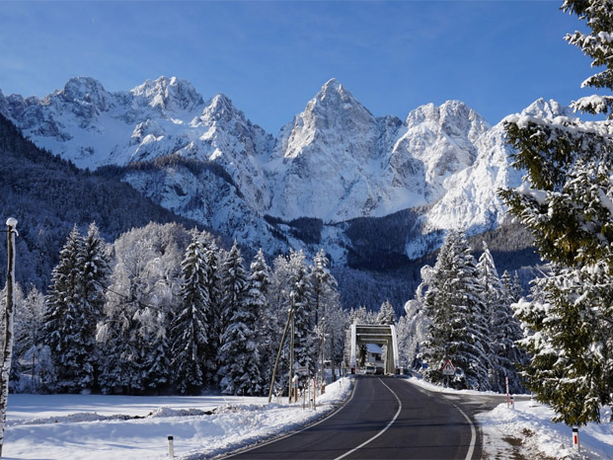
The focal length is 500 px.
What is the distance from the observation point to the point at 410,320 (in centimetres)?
7006

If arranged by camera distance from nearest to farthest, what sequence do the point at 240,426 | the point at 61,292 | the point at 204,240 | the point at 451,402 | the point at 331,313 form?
the point at 240,426 → the point at 451,402 → the point at 61,292 → the point at 204,240 → the point at 331,313

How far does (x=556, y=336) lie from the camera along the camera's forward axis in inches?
328

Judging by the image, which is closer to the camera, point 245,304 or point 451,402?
point 451,402

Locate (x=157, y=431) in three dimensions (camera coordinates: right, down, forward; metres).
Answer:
(-5.71, 7.74, 19.32)

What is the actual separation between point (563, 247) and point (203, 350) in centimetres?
4614

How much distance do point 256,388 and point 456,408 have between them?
2513 centimetres

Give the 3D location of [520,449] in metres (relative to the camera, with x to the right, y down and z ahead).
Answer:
(6.10, 6.25, 14.11)

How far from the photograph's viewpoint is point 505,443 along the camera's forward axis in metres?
15.2

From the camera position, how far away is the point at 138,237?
79.7m

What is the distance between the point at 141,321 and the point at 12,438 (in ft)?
98.1

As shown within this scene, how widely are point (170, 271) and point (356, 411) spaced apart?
31073 millimetres

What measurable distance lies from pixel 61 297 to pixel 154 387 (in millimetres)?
12036

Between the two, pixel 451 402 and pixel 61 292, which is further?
pixel 61 292

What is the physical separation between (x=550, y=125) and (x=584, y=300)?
2.91 meters

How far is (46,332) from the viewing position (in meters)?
46.4

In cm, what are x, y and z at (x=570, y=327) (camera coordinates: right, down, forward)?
(438, 162, 821)

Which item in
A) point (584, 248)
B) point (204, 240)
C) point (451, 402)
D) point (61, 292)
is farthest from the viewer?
point (204, 240)

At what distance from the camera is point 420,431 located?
1813 centimetres

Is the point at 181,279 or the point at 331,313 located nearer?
the point at 181,279

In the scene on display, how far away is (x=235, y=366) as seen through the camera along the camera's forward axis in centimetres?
4657

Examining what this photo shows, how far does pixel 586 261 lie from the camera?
808cm

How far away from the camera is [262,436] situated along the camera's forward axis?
17.6 metres
